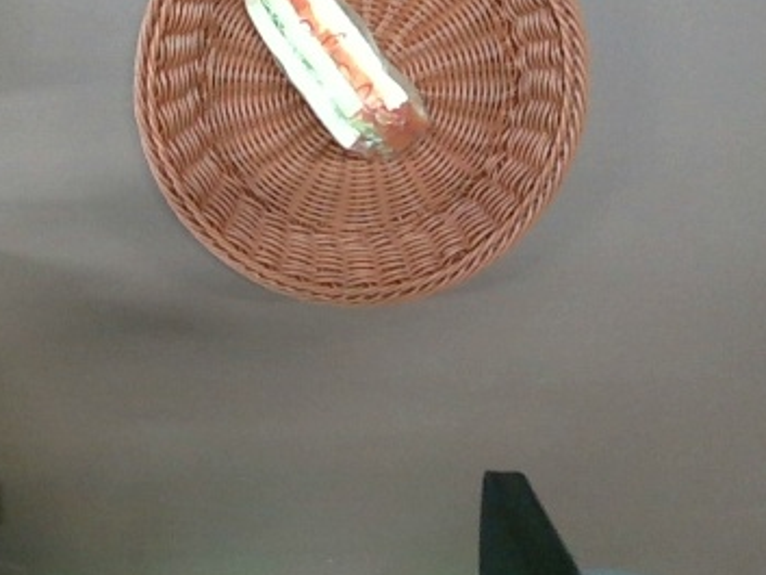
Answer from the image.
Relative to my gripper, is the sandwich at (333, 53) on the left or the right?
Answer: right
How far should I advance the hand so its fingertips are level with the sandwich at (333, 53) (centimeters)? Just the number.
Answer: 35.5
